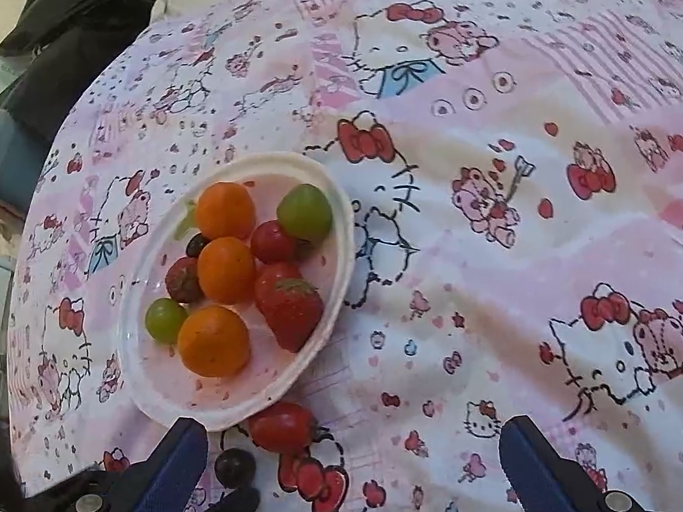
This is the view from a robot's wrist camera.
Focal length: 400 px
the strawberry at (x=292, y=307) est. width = 1.3 in
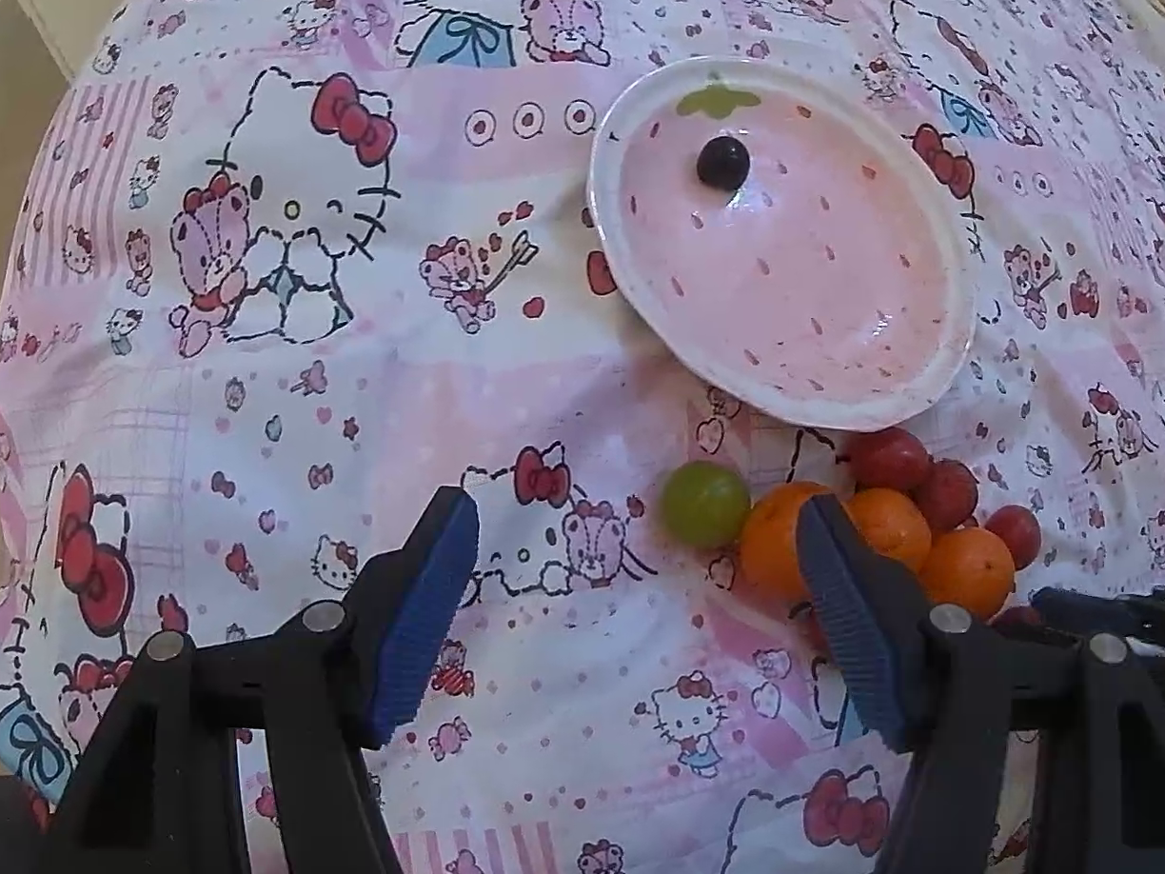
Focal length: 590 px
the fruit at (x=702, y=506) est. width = 1.2 in
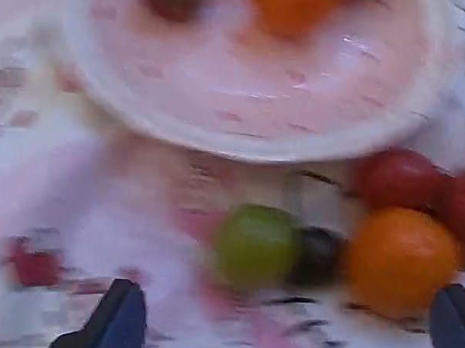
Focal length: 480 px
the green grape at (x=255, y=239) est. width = 1.2 in
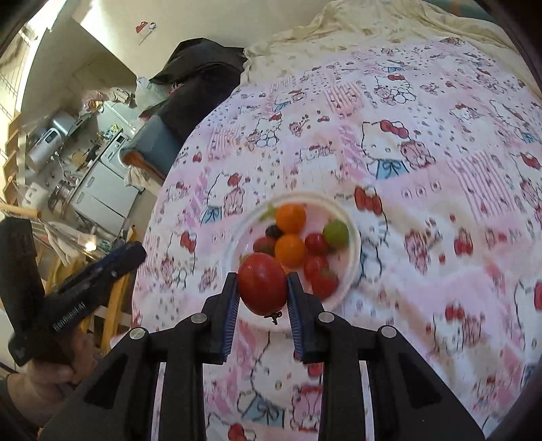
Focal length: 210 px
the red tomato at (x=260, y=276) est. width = 1.1 in
